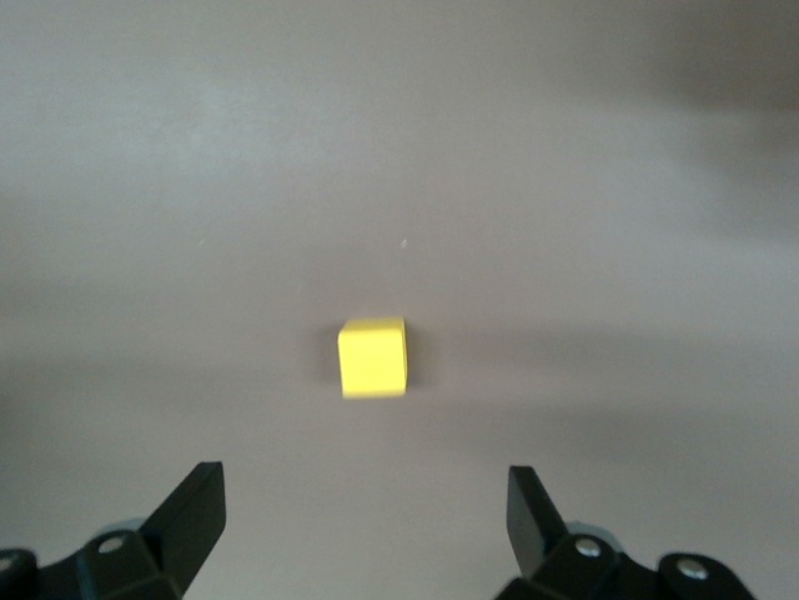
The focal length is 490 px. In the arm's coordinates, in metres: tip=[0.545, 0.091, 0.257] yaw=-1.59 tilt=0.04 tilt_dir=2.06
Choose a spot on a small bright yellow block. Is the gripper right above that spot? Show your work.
Small bright yellow block: pixel (372, 359)
Going straight down, the gripper lands at: (396, 344)
Gap right in the picture ≈ -0.019 m
Gap up in the picture ≈ -0.011 m
Picture right, in the arm's axes = (cos(yaw), sin(yaw)) = (cos(-1.59), sin(-1.59)) = (-0.019, -1.000)
Picture up, in the arm's axes = (-sin(yaw), cos(yaw)) = (1.000, -0.019)
Move = gap right * picture right + gap up * picture up = -0.019 * (-0.019, -1.000) + (-0.011) * (1.000, -0.019) = (-0.011, 0.019) m
Goal = tip + move = (0.545, 0.091) + (-0.011, 0.019) = (0.534, 0.110) m
Length of the move = sqrt((-0.011)^2 + 0.019^2) = 0.022 m
Lined up (within 0.02 m)? 0.022 >= 0.02, so no
